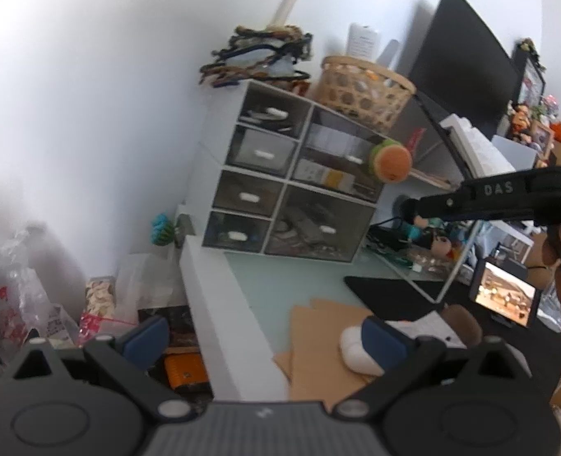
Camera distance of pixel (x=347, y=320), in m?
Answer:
0.280 m.
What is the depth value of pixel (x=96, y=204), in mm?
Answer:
388 mm.
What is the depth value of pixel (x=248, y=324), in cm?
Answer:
23.1 cm.
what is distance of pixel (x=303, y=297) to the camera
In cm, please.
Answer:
30.1 cm.
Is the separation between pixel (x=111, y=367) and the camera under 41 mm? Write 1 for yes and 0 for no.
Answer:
0
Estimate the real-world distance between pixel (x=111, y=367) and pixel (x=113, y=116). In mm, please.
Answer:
386 mm.
